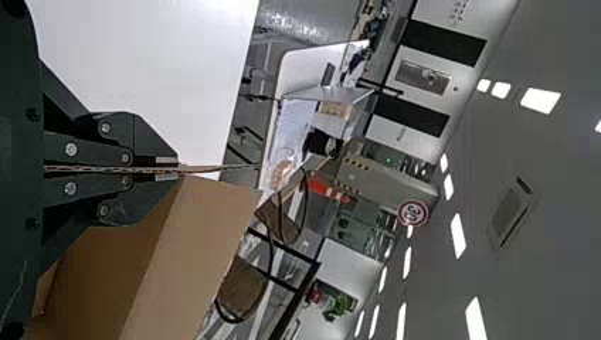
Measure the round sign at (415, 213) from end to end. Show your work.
Real size ≈ 44.5 cm
Edges: (399, 213), (428, 213)
Size in pixels = 428 - 399 = 29 px
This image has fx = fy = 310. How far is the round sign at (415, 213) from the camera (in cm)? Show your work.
Depth = focal length · real size / size in pixels = 310 · 44.5 / 29 = 475.7 cm
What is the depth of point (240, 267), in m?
1.807
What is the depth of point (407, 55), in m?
9.560
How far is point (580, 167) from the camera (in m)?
2.848
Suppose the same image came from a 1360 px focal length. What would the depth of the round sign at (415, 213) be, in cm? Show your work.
Depth = focal length · real size / size in pixels = 1360 · 44.5 / 29 = 2086.9 cm
